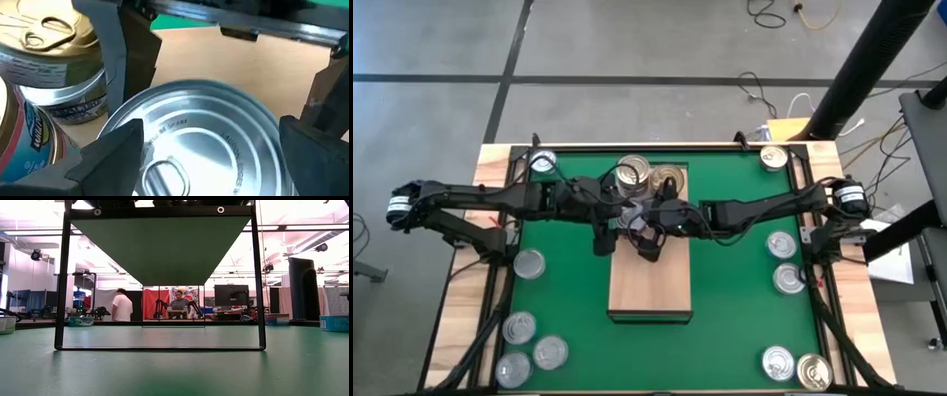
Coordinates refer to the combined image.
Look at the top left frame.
Input: With depth held fixed, what translation aligns the gripper with the silver-topped can at <195, 136>?
Output: Left: 0.7 cm, down: 1.3 cm.
Input: What is the distance between the camera and the silver-topped can at <195, 136>?
Output: 12.7 cm.
